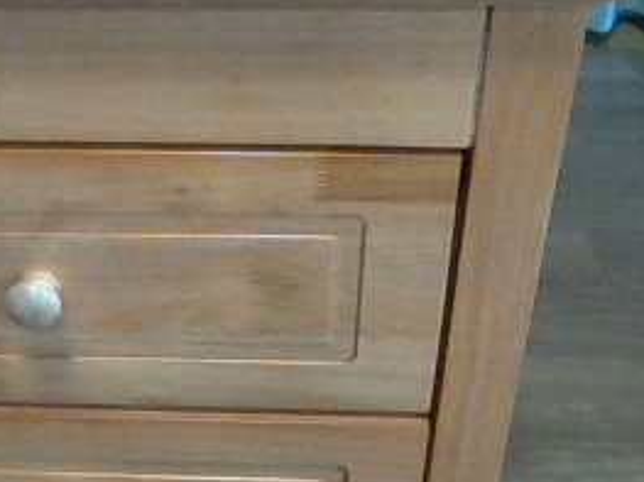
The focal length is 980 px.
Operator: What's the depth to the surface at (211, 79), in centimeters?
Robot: 38.3
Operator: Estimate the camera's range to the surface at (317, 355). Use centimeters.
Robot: 46.7
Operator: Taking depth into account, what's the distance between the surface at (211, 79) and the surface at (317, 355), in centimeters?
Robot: 15.1
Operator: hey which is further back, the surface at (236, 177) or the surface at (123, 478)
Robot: surface at (123, 478)
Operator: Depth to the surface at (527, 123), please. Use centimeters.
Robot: 39.9
